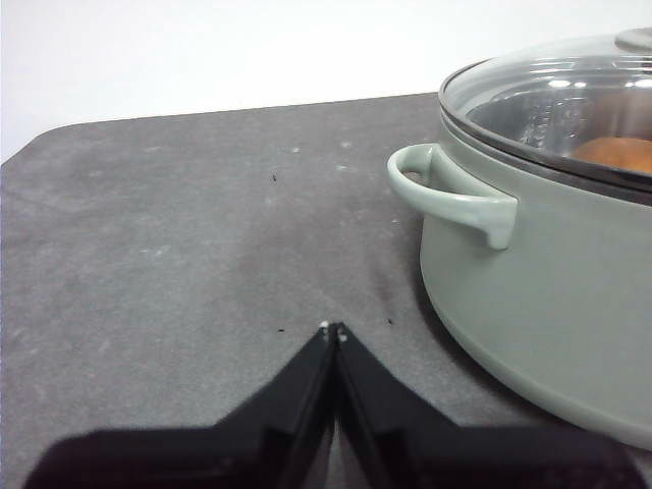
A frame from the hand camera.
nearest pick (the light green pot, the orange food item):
the light green pot
